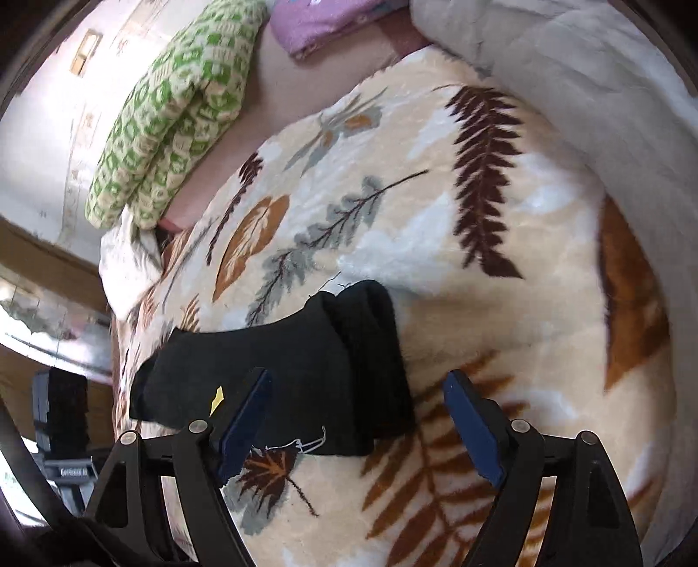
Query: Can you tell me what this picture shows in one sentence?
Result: A gripper with two blue-padded fingers is held over a bed with a leaf-patterned cover, where a dark piece of clothing lies and other bedding is piled around the edges.
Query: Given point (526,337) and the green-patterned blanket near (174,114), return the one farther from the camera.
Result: The green-patterned blanket near (174,114)
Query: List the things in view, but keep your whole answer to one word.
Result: Fabrics
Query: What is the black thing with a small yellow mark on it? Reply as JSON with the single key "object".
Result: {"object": "folded garment"}
